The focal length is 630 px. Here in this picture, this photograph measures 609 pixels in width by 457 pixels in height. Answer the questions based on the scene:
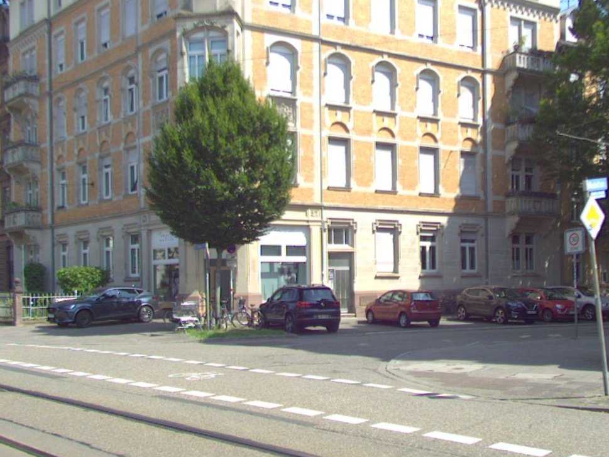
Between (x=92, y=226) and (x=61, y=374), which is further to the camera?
(x=92, y=226)

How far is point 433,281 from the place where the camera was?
31475 mm

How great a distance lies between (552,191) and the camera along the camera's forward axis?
35.2m

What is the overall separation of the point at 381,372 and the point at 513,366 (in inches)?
96.7

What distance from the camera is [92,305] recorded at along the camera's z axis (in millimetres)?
24590

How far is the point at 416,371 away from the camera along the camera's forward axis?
1126 centimetres

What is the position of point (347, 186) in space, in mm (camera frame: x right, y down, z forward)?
(2096, -1927, 30059)

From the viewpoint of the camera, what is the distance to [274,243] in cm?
2817

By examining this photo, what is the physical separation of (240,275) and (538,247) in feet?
57.2

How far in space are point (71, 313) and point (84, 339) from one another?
354 centimetres

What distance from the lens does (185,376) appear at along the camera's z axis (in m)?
10.7

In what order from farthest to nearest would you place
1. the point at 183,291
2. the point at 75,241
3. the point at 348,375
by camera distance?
the point at 75,241, the point at 183,291, the point at 348,375

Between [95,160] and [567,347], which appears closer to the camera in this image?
[567,347]

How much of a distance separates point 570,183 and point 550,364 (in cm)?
2742

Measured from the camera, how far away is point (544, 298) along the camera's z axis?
90.2ft

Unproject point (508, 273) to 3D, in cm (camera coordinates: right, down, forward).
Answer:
(1106, 237, 3335)

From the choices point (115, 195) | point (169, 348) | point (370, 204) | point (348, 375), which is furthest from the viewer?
point (115, 195)

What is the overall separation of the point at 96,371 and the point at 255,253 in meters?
16.0

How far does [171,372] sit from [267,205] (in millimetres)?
10325

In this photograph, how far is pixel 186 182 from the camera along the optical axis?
20.1 metres

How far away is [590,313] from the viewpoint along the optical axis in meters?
28.1

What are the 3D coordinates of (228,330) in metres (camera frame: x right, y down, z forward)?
(-2.60, 3.40, 21.42)

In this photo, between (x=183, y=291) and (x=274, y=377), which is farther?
(x=183, y=291)
